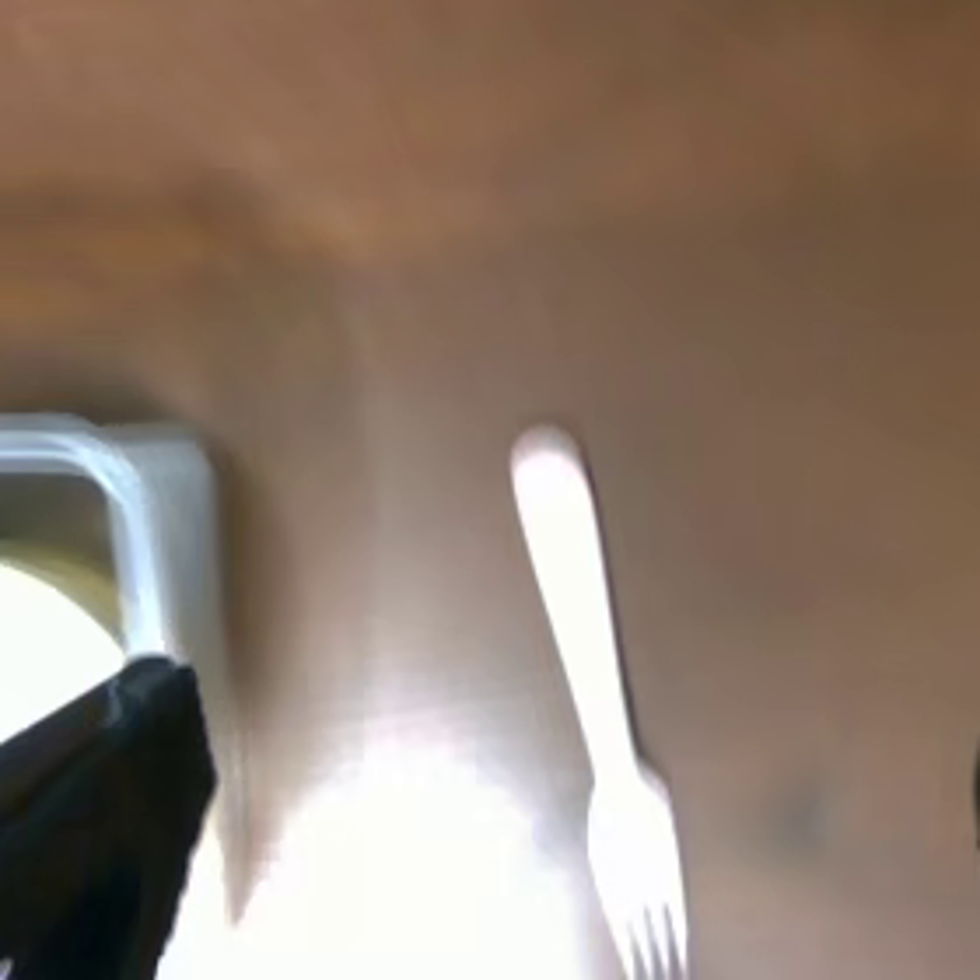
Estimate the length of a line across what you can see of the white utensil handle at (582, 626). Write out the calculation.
Physical size ≈ 10.8 cm
Edges: (541, 433), (613, 771)
Apparent size = sqrt((613 - 541)^2 + (771 - 433)^2) = 346 px
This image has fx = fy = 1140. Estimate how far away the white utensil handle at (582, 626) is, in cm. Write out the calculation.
Depth = focal length * physical size / apparent size = 1140 * 10.8 / 346 = 35.6 cm
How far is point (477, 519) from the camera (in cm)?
34.9
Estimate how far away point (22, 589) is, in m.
0.278
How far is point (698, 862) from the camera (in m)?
0.353
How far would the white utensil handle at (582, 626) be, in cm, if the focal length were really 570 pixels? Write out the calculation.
Depth = focal length * physical size / apparent size = 570 * 10.8 / 346 = 17.8 cm
